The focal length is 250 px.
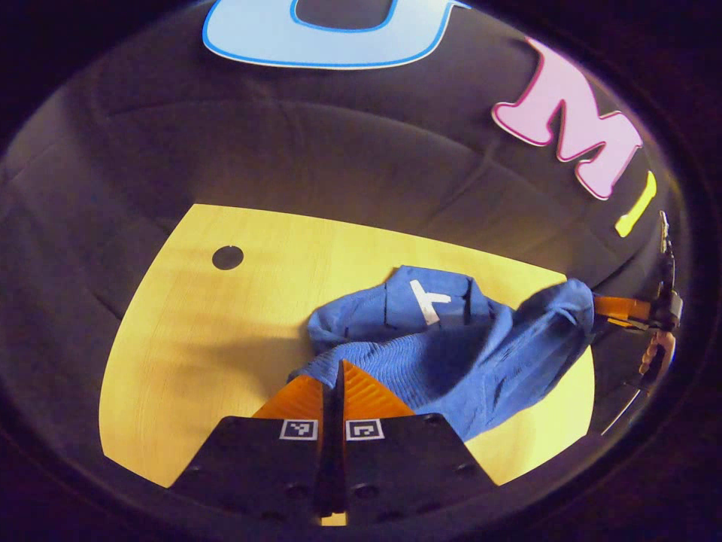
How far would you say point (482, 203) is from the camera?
0.38m

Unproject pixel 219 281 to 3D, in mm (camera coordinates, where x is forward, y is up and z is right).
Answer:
(350, -20, -233)

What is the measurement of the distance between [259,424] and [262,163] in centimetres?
37.3

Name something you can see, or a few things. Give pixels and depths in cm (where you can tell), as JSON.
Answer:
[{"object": "light wooden tabletop", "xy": [211, 346], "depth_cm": 28.0}, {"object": "small white label", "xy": [428, 299], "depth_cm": 39.2}, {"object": "garment", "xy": [452, 346]}]

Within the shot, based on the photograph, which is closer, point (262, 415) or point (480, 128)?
point (262, 415)

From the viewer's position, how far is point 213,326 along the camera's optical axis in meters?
0.30

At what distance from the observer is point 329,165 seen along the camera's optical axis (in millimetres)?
324

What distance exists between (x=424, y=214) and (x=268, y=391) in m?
0.41

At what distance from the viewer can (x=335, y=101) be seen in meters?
0.22

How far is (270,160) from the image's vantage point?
1.018 feet

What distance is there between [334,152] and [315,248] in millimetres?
204

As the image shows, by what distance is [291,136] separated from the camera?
0.895ft

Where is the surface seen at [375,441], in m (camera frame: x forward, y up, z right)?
(0.060, -0.063, 0.007)

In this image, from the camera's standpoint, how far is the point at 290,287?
378 mm

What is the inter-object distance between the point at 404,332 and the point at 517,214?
333 mm

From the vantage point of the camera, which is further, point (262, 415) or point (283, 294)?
point (283, 294)

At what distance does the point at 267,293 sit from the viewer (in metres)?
0.36

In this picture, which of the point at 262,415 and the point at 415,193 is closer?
the point at 262,415
